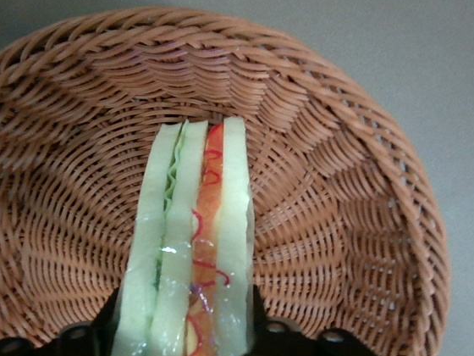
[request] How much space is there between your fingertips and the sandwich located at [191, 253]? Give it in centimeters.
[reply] Approximately 4.4 centimeters
